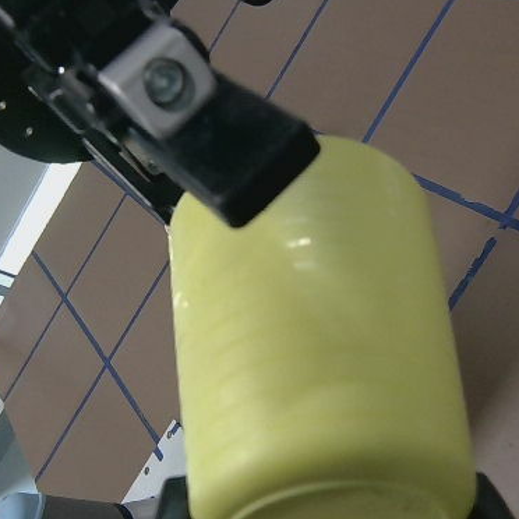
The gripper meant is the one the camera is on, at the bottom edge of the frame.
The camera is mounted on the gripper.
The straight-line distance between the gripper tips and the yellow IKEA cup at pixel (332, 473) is 4 cm.
